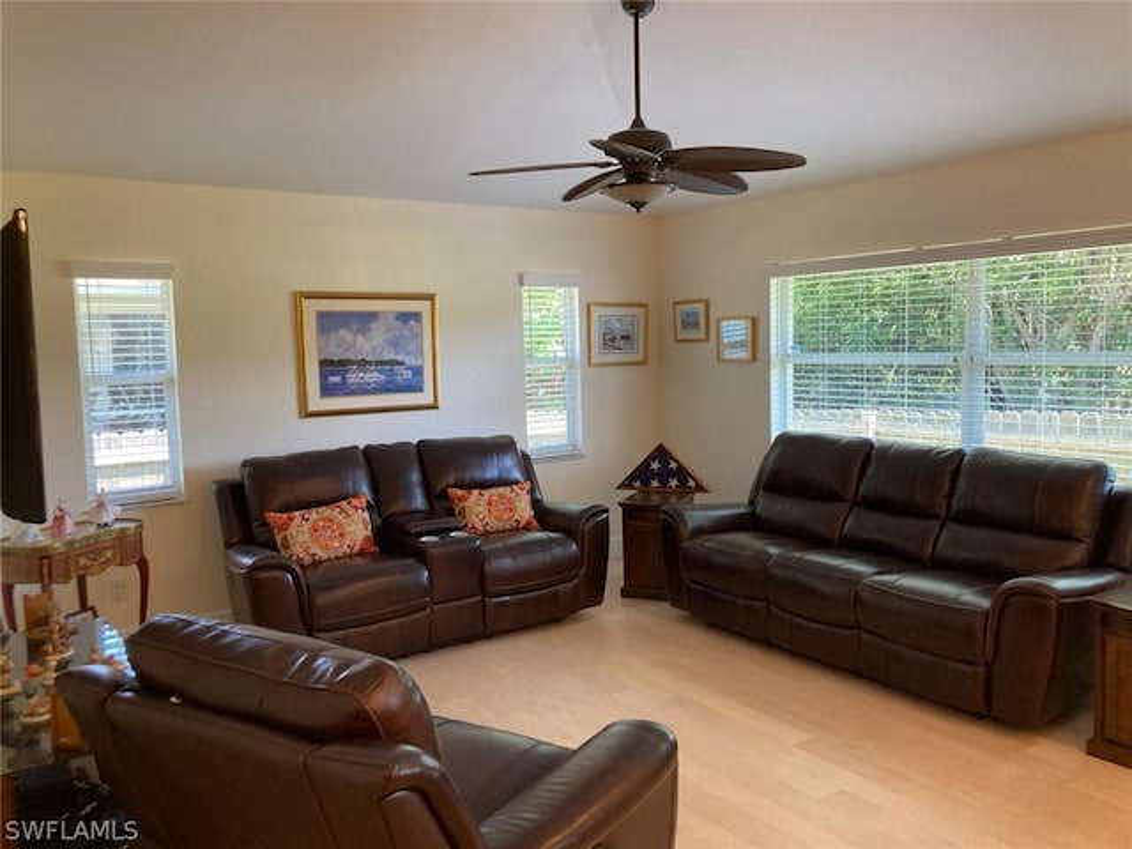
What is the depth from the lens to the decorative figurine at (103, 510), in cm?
398.2
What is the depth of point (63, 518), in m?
3.744
